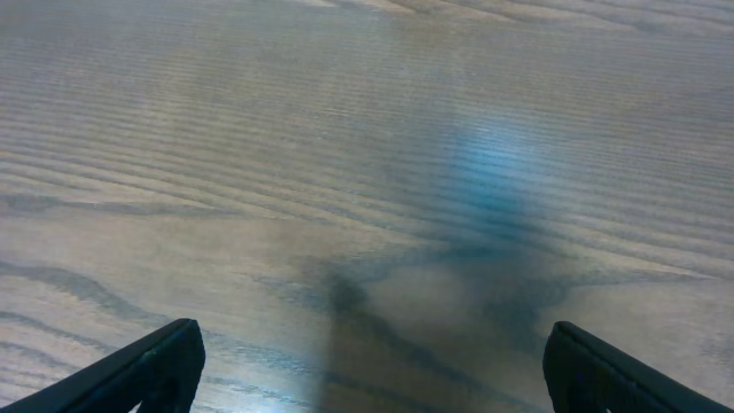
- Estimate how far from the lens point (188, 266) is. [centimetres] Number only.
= 20.4
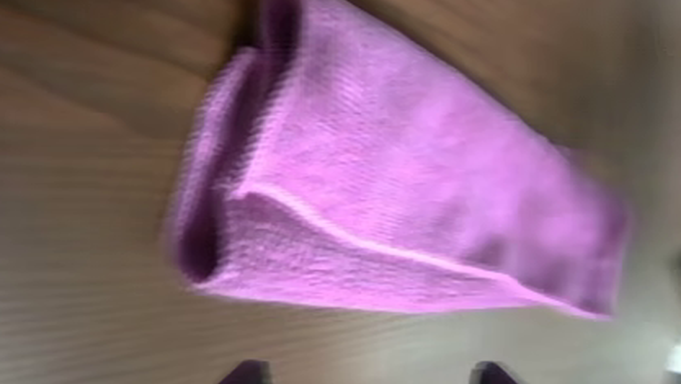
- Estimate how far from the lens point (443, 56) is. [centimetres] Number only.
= 25.0
